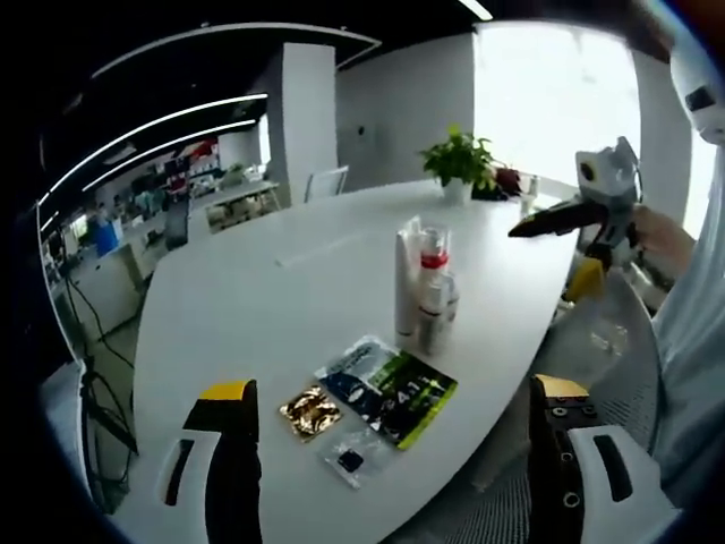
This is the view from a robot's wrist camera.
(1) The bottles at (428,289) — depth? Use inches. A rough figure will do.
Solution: Its depth is about 11 in.
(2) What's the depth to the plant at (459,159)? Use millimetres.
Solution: The plant at (459,159) sits about 957 mm away.
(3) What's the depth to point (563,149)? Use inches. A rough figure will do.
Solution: 59 in, roughly.
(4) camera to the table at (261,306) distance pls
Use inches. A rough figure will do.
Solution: I'd estimate 17 in.
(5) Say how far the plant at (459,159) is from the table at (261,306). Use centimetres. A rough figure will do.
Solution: ~98 cm
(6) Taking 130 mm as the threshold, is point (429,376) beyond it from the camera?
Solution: yes
